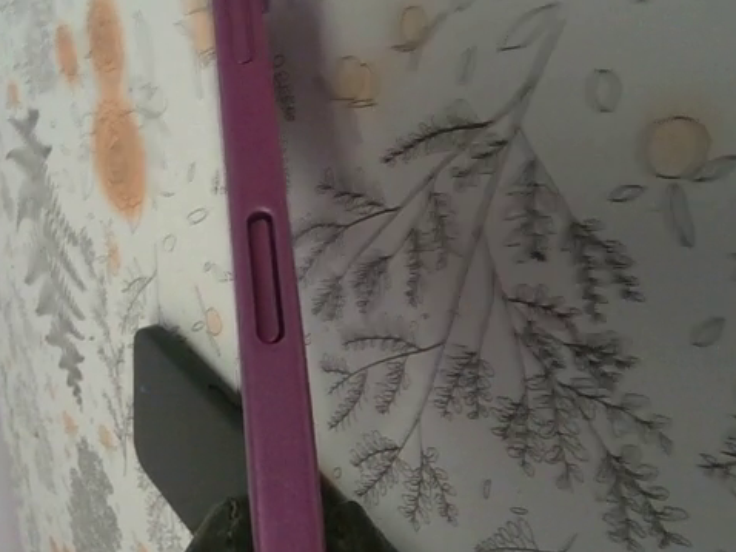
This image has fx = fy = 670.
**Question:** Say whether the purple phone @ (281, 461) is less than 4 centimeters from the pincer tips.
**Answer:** yes

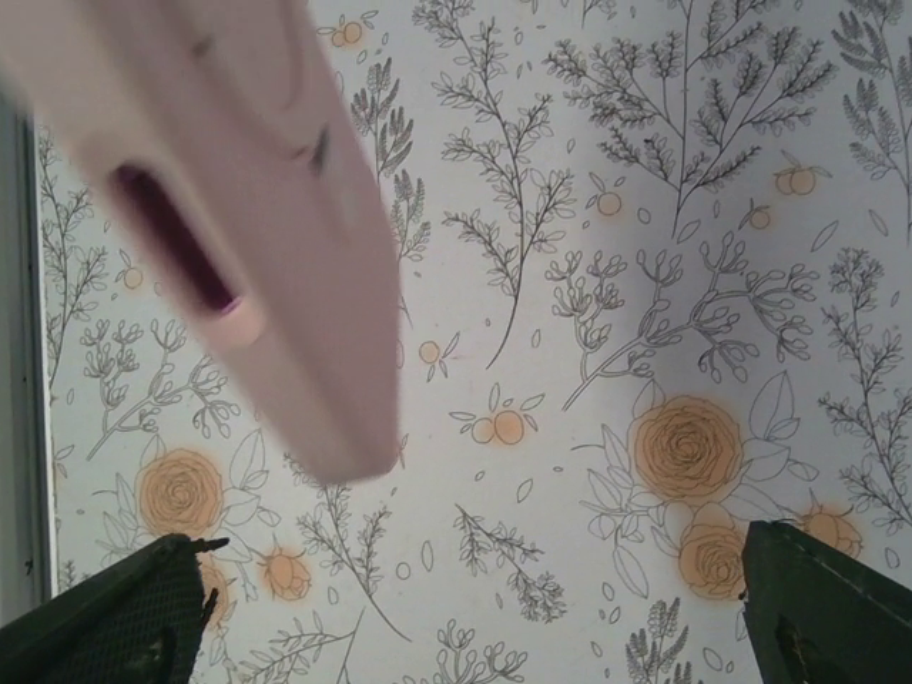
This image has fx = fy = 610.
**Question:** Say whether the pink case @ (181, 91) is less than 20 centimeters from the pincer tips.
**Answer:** yes

